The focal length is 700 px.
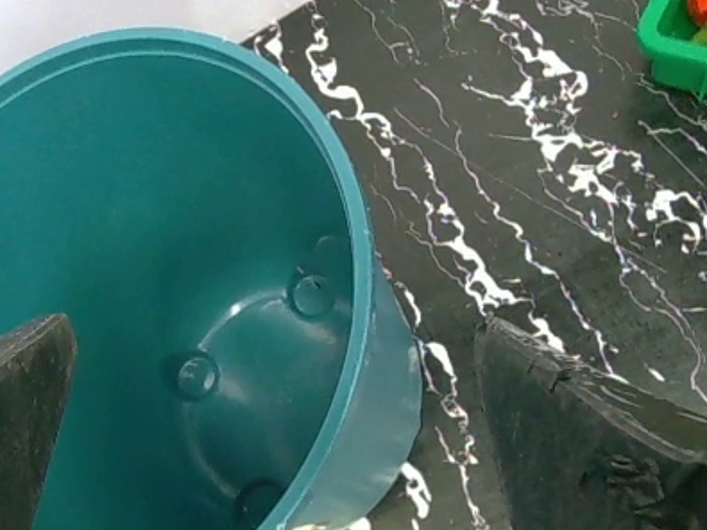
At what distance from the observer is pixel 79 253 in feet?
1.331

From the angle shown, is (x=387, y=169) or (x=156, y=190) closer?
(x=156, y=190)

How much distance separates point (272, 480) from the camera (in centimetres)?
49.1

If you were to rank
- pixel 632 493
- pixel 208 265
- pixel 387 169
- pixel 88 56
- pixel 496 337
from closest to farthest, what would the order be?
pixel 632 493, pixel 496 337, pixel 88 56, pixel 208 265, pixel 387 169

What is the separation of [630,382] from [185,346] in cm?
30.7

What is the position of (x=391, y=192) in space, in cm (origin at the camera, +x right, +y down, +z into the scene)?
(2.8, -5.6, 54.5)

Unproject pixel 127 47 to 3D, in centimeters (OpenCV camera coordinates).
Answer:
(-10.0, -9.7, 29.9)

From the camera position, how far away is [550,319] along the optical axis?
1.594 feet

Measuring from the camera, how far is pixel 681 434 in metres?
0.086

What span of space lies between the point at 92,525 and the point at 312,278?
0.234 meters

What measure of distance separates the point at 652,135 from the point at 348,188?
0.345 metres

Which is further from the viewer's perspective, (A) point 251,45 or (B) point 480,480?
(A) point 251,45

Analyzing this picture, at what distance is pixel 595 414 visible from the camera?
9.6 centimetres

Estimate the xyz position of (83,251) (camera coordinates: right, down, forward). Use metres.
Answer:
(-0.163, -0.008, 0.408)

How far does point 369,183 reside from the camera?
55.2 centimetres

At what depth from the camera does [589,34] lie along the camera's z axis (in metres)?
0.543

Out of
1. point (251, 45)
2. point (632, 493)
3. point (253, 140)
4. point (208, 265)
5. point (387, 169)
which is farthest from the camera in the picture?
point (251, 45)

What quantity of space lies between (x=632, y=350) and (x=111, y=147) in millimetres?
345

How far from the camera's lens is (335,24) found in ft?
1.995

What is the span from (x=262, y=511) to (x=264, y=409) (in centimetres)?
7.0

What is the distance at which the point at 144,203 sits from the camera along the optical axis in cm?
41.2

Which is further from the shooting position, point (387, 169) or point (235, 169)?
point (387, 169)

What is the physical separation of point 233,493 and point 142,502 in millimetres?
79
